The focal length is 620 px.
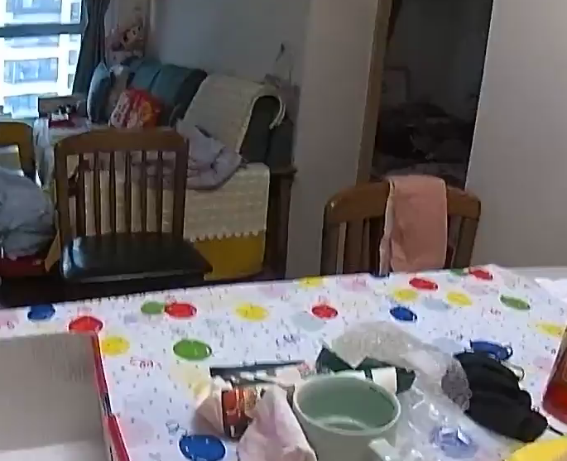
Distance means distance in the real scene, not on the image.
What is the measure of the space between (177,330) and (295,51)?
6.103ft

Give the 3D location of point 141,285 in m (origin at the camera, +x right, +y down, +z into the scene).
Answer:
(-0.398, 0.147, 1.698)

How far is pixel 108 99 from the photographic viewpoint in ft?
13.640

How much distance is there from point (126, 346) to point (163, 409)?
0.135 meters

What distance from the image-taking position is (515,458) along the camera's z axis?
489mm

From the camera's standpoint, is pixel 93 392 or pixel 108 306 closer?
pixel 93 392

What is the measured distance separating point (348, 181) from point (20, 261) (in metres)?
1.435

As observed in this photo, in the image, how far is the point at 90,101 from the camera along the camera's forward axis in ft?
14.154

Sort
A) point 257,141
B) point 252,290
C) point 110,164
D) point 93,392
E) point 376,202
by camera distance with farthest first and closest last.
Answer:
point 257,141, point 110,164, point 376,202, point 252,290, point 93,392

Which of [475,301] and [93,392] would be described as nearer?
[93,392]

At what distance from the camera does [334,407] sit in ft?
1.668

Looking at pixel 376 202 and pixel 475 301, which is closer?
pixel 475 301

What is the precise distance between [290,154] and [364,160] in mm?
335

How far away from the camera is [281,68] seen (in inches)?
97.78

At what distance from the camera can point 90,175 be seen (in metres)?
1.964

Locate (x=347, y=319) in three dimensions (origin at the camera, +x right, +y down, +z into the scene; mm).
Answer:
(81, 112, 782)

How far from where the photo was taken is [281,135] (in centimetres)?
240.1

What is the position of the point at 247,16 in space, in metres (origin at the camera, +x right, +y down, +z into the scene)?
(-0.181, -1.004, 2.790)

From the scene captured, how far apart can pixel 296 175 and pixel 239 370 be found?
184.9 cm

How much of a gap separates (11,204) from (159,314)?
1994 millimetres

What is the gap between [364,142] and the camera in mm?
2526

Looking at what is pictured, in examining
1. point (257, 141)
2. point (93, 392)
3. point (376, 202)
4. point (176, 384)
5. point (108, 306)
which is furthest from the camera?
point (257, 141)

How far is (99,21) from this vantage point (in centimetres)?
457.7
